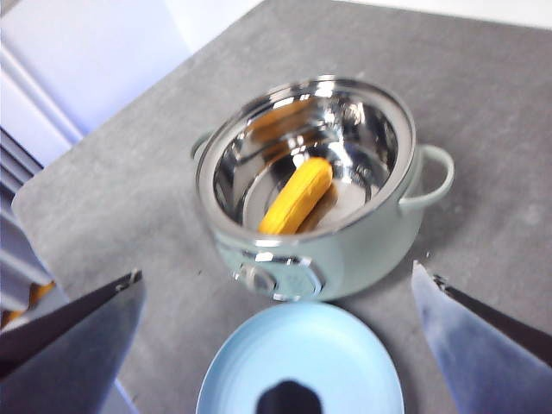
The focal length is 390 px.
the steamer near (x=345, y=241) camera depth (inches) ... 13.7
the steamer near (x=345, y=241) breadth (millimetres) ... 238
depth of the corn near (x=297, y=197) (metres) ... 0.442
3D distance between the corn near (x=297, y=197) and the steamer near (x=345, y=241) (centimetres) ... 11.1
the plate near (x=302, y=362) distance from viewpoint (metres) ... 0.402
